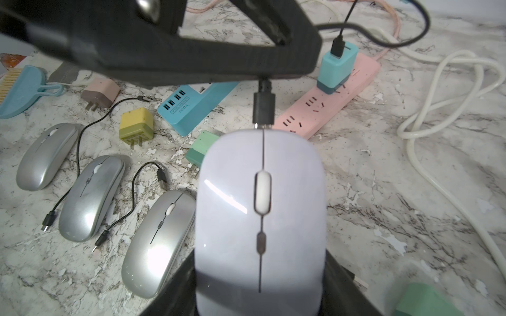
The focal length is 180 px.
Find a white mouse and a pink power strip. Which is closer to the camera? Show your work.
White mouse: at (261, 215), depth ~ 6.7 cm
Pink power strip: at (313, 110), depth ~ 23.5 cm
Compare the depths: 6.7 < 23.5
Answer: white mouse
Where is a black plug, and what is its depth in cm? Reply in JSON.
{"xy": [104, 236], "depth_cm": 22.7}
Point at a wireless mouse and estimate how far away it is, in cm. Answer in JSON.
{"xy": [162, 231], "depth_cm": 20.2}
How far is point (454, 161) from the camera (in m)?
0.215
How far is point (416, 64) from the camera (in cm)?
27.8
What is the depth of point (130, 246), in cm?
20.2
